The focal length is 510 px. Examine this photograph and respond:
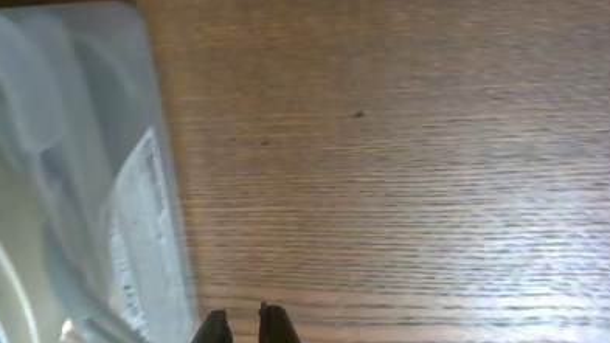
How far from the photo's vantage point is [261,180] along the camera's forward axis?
0.20 metres

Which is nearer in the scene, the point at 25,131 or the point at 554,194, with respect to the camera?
the point at 25,131

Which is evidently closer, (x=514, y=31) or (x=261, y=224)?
(x=514, y=31)

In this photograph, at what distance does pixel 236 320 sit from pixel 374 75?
0.12 metres

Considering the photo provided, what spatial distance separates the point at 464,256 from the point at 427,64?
79 mm

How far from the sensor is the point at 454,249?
0.21 m

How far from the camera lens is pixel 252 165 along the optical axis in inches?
7.68

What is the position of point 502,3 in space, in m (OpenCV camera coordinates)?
(0.062, -0.054, 0.170)

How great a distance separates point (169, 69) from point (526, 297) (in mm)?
167

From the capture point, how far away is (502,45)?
0.575ft

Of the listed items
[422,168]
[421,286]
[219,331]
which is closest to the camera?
[219,331]

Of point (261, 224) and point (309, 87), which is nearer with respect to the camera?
point (309, 87)

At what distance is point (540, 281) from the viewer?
0.21 meters

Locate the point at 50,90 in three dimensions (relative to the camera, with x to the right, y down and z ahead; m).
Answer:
(-0.047, -0.015, 0.086)

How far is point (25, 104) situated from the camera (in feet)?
0.27

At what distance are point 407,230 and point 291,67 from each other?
0.259ft

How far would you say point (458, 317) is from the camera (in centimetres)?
22.2

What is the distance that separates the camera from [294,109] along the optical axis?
0.18 metres

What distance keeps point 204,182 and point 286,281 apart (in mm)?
56

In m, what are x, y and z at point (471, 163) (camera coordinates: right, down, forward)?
(0.059, -0.003, 0.193)

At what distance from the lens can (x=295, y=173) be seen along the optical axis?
0.20 m

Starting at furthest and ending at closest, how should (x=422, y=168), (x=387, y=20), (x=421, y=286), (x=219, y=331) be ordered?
(x=421, y=286) → (x=422, y=168) → (x=387, y=20) → (x=219, y=331)

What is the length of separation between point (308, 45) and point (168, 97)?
5.5 cm
